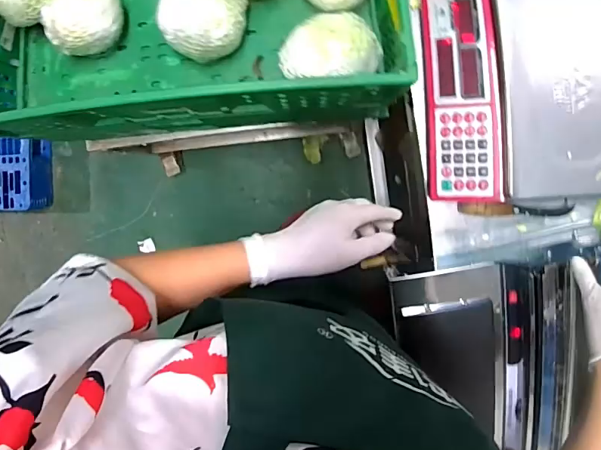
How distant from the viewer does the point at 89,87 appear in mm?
679

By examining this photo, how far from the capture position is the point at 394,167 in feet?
4.326

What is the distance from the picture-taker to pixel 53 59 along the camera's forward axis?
666 millimetres

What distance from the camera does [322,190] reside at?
4.796 ft

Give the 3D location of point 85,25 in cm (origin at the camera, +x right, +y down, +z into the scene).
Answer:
(-30.4, -27.4, 56.1)

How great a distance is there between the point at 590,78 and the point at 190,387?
62.2cm

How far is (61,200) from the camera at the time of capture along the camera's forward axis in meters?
1.442

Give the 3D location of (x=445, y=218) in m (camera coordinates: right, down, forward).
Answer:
(0.215, -0.006, 0.673)

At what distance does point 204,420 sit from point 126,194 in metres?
1.294

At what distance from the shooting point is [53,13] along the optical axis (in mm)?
551

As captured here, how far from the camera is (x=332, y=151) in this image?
4.664 feet

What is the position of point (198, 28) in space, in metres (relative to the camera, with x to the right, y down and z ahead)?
(-0.132, -0.251, 0.550)

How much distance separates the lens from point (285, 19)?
65.8cm

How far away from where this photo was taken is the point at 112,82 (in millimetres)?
676
